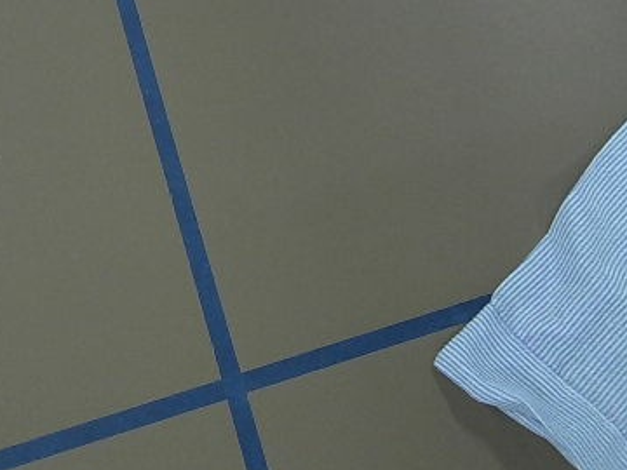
(1) Quick one: depth of the surface at (319, 270)? Measure in inches.
Solution: Maybe 16.5 inches.
(2) The surface at (197, 133) to the surface at (377, 13), how far? Measure in inches.
Solution: I'd say 4.9 inches.
(3) is the surface at (269, 354) closer than 20 inches to the camera
Solution: yes
(4) Quick one: depth of the surface at (309, 91)? Measure in inches.
Solution: The depth is 17.4 inches.
(5) If I'm looking through this camera, how far away is the surface at (197, 133)? Measure in inches.
Solution: Roughly 17.0 inches from the viewpoint.
(6) Q: distance between the surface at (309, 91) and the surface at (310, 148)? Measure in inches.
Solution: Best guess: 1.3 inches.
(7) distance the surface at (413, 138) and the surface at (319, 270)
Measure in inches.
Solution: 3.5 inches
(8) What distance separates the surface at (413, 138) from the camera? Measure in inches.
Solution: Estimated at 17.2 inches.
